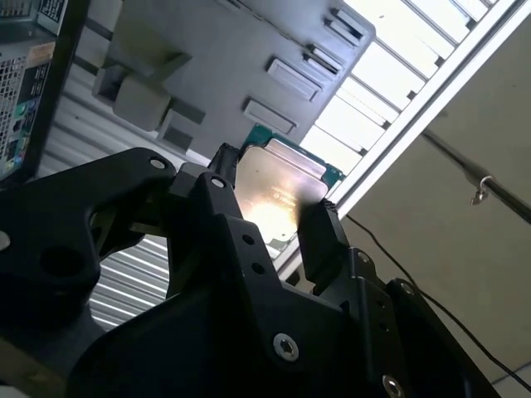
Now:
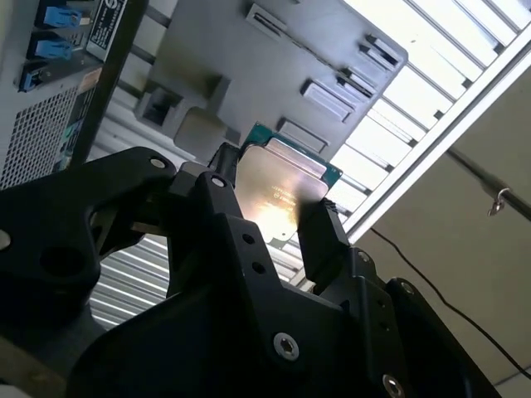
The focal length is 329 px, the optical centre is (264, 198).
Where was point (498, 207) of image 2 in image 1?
[481, 196]
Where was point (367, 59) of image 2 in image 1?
[333, 33]
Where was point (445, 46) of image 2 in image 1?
[415, 21]
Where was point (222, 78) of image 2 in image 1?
[183, 54]
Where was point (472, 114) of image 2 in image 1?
[445, 94]
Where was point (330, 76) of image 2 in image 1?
[296, 53]
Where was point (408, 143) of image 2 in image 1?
[381, 125]
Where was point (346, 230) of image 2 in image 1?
hidden
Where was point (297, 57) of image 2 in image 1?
[259, 32]
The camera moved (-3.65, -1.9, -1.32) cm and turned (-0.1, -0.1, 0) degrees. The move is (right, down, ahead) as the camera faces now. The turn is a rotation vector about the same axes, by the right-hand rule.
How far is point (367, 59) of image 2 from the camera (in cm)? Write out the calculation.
Match in image 1: (333, 33)
Lens distortion: small
Without the rotation = (333, 33) rotated by (0.1, 0.1, 0) degrees = (334, 32)
Parallax in x = 334 − 367 = -33 px
Pixels from centre = 334 − 264 = 70 px
Depth = (focal length × move right − pixels from centre × move ahead) / parallax = (329 × (-3.65) − 70 × (-1.32)) / (-33) = (-1200.85 − (-92.4)) / (-33) = -1108.45 / (-33) = 33.6 cm
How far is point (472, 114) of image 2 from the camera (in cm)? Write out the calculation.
Match in image 1: (445, 94)
Lens distortion: small
Without the rotation = (445, 94) rotated by (0.1, 0.1, 0) degrees = (446, 93)
Parallax in x = 446 − 472 = -26 px
Pixels from centre = 446 − 264 = 182 px
Depth = (focal length × move right − pixels from centre × move ahead) / parallax = (329 × (-3.65) − 182 × (-1.32)) / (-26) = (-1200.85 − (-240.24)) / (-26) = -960.61 / (-26) = 36.9 cm
